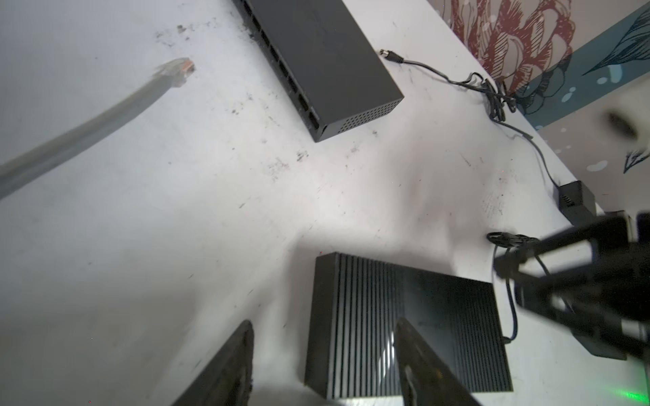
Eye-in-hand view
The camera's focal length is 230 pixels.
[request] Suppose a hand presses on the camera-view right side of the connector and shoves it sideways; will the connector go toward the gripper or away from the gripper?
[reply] toward the gripper
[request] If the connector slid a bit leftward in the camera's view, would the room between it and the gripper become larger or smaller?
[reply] smaller
